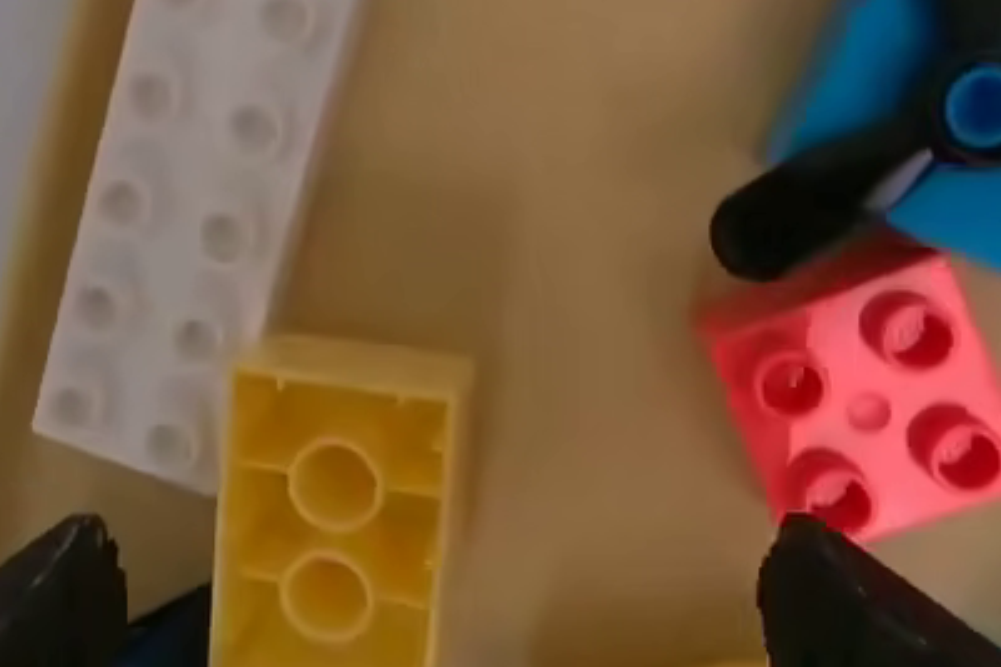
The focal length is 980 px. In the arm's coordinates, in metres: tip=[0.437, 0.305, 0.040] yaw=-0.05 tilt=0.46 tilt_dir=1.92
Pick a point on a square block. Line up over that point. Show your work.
Square block: pixel (987, 218)
Going straight down, the gripper lands at: (501, 426)
Error right in the picture ≈ 0.062 m
Error up in the picture ≈ 0.033 m
Picture right, in the arm's axes = (cos(yaw), sin(yaw)) = (cos(-0.05), sin(-0.05)) = (0.999, -0.050)
Picture up, in the arm's axes = (-sin(yaw), cos(yaw)) = (0.050, 0.999)
Move = error right × picture right + error up × picture up = 0.062 × (0.999, -0.050) + 0.033 × (0.050, 0.999) = (0.064, 0.030) m
Target = tip + move = (0.437, 0.305) + (0.064, 0.030) = (0.501, 0.335) m
Length of the move = √(0.064² + 0.030²) = 0.071 m
Lined up before the move (within 0.02 m)? 0.071 ≥ 0.02, so no
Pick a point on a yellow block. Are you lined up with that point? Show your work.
Yellow block: pixel (343, 445)
Going straight down, the gripper lands at: (501, 426)
Error right in the picture ≈ -0.019 m
Error up in the picture ≈ 0.002 m
Picture right, in the arm's axes = (cos(yaw), sin(yaw)) = (cos(-0.05), sin(-0.05)) = (0.999, -0.050)
Picture up, in the arm's axes = (-sin(yaw), cos(yaw)) = (0.050, 0.999)
Move = error right × picture right + error up × picture up = -0.019 × (0.999, -0.050) + 0.002 × (0.050, 0.999) = (-0.019, 0.003) m
Target = tip + move = (0.437, 0.305) + (-0.019, 0.003) = (0.418, 0.308) m
Length of the move = √((-0.019)² + 0.003²) = 0.019 m
Lined up (within 0.02 m)? 0.019 < 0.02, so yes
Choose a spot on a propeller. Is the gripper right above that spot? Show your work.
Propeller: pixel (982, 108)
Going straight down, the gripper lands at: (501, 426)
Error right in the picture ≈ 0.060 m
Error up in the picture ≈ 0.046 m
Picture right, in the arm's axes = (cos(yaw), sin(yaw)) = (cos(-0.05), sin(-0.05)) = (0.999, -0.050)
Picture up, in the arm's axes = (-sin(yaw), cos(yaw)) = (0.050, 0.999)
Move = error right × picture right + error up × picture up = 0.060 × (0.999, -0.050) + 0.046 × (0.050, 0.999) = (0.062, 0.043) m
Target = tip + move = (0.437, 0.305) + (0.062, 0.043) = (0.499, 0.348) m
Length of the move = √(0.062² + 0.043²) = 0.075 m
Lined up (within 0.02 m)? 0.075 ≥ 0.02, so no
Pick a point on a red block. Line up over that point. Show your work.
Red block: pixel (869, 408)
Going straight down, the gripper lands at: (501, 426)
Error right in the picture ≈ 0.050 m
Error up in the picture ≈ 0.008 m
Picture right, in the arm's axes = (cos(yaw), sin(yaw)) = (cos(-0.05), sin(-0.05)) = (0.999, -0.050)
Picture up, in the arm's axes = (-sin(yaw), cos(yaw)) = (0.050, 0.999)
Move = error right × picture right + error up × picture up = 0.050 × (0.999, -0.050) + 0.008 × (0.050, 0.999) = (0.050, 0.005) m
Target = tip + move = (0.437, 0.305) + (0.050, 0.005) = (0.487, 0.310) m
Length of the move = √(0.050² + 0.005²) = 0.050 m
Lined up before the move (within 0.02 m)? 0.050 ≥ 0.02, so no
